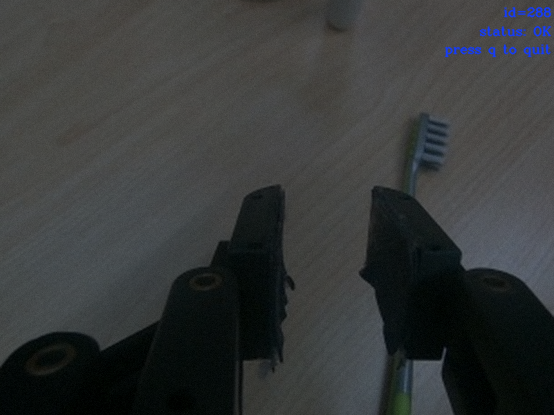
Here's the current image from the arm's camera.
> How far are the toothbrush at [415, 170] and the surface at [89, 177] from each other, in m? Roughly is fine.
The distance is about 0.17 m.
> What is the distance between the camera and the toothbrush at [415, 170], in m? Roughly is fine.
I'd estimate 0.20 m.
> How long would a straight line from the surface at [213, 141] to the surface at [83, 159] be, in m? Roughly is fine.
I get 0.07 m.
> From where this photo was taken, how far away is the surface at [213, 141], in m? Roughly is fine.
About 0.21 m.
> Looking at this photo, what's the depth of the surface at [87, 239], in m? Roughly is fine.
The surface at [87, 239] sits about 0.20 m away.
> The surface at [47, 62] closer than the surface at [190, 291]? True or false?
false
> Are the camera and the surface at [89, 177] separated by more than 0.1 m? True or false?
true
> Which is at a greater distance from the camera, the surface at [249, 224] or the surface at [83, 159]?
Probably the surface at [83, 159].
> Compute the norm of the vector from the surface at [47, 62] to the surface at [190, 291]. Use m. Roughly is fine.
Close to 0.21 m.
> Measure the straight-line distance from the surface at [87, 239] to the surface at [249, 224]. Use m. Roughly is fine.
Around 0.14 m, point to point.
